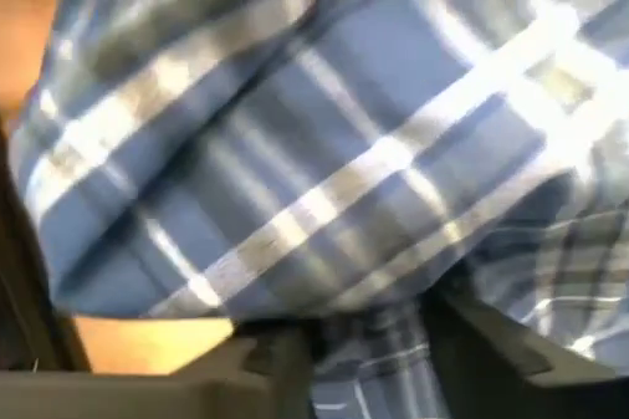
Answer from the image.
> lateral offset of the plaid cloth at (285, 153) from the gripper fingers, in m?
left by 0.020
